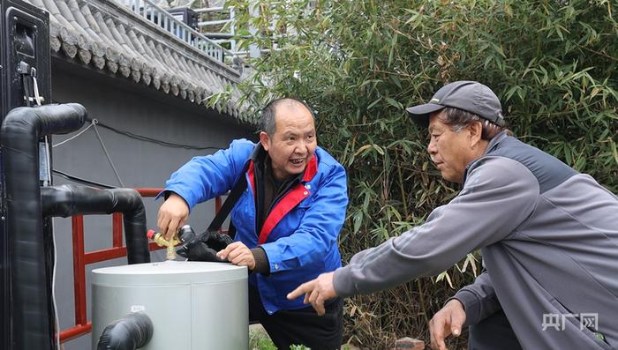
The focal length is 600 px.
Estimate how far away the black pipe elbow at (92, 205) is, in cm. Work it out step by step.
Opposite edges: (42, 214), (146, 220)
Real size ≈ 37.6 cm
Size in the image = √((146 − 42)² + (220 − 214)²) = 104 px
Distance from the camera = focal length × real size ÷ size in the image = 600 × 37.6 ÷ 104 = 216.9 cm
